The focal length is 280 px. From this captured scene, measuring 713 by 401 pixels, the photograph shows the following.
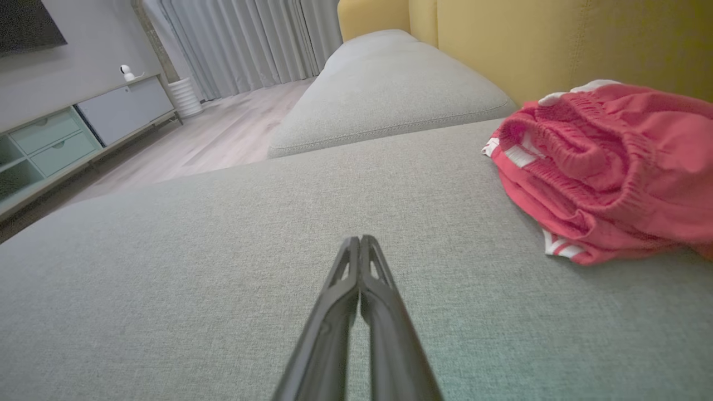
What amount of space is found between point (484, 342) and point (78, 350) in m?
0.28

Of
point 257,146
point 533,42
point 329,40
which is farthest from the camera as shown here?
point 329,40

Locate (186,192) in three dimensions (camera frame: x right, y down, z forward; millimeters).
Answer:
(-234, -41, 374)

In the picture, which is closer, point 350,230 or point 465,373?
point 465,373

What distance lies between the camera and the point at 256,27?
3.14 m

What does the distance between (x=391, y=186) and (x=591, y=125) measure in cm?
15.8

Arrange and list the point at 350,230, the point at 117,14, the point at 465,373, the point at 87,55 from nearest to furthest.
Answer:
the point at 465,373, the point at 350,230, the point at 87,55, the point at 117,14

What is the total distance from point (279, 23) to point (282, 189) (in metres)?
3.68

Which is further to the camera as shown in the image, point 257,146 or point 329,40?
point 329,40

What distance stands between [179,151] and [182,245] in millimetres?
2118

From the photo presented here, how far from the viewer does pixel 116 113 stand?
6.692 feet

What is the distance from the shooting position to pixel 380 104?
0.59m

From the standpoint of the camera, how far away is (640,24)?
1.252ft

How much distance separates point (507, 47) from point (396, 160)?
1.754 ft

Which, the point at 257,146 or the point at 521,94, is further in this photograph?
the point at 257,146

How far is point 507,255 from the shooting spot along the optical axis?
18.1 cm

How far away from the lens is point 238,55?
10.903 ft

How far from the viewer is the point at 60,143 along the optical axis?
165.9cm

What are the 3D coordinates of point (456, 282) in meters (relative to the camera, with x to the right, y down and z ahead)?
(0.063, 0.038, 0.174)

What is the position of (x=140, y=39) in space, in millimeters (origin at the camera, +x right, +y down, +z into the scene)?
(-2167, -1844, 2633)

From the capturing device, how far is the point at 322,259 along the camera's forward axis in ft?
0.69

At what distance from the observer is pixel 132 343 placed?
0.19 meters

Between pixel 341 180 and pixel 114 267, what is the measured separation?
0.24m
